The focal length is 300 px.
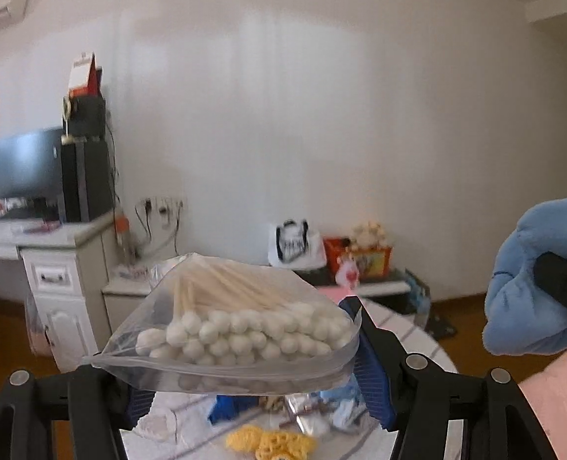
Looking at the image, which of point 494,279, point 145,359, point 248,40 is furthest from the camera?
point 248,40

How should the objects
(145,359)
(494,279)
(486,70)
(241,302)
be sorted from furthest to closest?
1. (486,70)
2. (494,279)
3. (241,302)
4. (145,359)

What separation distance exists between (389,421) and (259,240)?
1760mm

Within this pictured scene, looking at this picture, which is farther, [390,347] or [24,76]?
[24,76]

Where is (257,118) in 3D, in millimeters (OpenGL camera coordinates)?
(-138, 616, -1643)

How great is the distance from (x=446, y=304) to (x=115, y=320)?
92.17 inches

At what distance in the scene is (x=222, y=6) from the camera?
1.441m

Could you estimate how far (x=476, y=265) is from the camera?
217.7 cm

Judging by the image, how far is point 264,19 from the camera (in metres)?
1.501

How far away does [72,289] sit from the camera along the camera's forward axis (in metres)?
1.137

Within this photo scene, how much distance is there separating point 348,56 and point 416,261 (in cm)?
143.5

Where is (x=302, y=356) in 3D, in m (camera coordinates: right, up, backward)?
(0.006, -0.036, -0.084)

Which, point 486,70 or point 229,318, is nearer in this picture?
point 229,318

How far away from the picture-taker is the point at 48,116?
141.1 centimetres

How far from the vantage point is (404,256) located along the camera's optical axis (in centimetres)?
202.5

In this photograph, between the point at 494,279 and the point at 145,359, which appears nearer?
the point at 145,359

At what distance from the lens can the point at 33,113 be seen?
1.382m

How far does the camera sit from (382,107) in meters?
1.739

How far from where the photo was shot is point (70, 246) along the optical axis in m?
1.097

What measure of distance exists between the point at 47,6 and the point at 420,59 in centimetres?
257.0

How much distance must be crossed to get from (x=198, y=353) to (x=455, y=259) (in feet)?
8.056

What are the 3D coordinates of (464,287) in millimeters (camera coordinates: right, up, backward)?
(1492, -471, -2214)

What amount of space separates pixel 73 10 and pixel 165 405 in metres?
2.210
